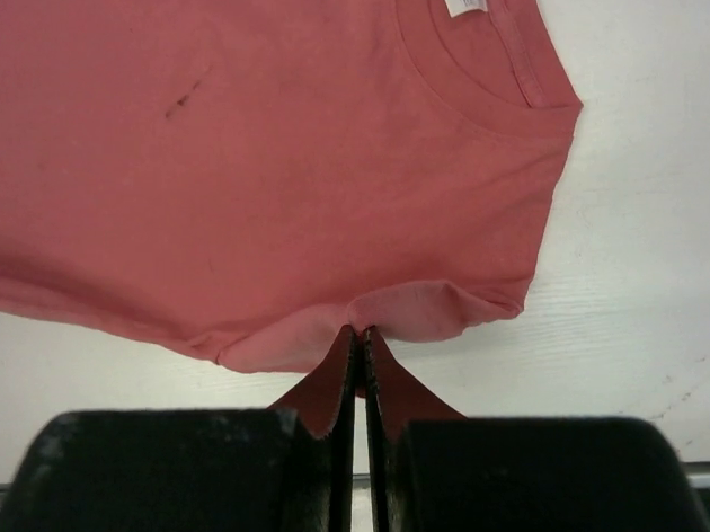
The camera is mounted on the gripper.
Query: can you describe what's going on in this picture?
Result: a reddish-pink t-shirt is spread out on a white surface, with its collar toward the top right and a small dark mark on the fabric. a dark gripper reaches in from the bottom, with its tips right at the sleeve.
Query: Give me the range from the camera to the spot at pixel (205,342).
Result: 329mm
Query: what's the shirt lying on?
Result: a white surface
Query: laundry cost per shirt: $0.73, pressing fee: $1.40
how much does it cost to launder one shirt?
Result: it costs $0.73 to launder one shirt.
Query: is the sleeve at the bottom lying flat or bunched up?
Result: it's a bit bunched up and folded where the gripper tips are.
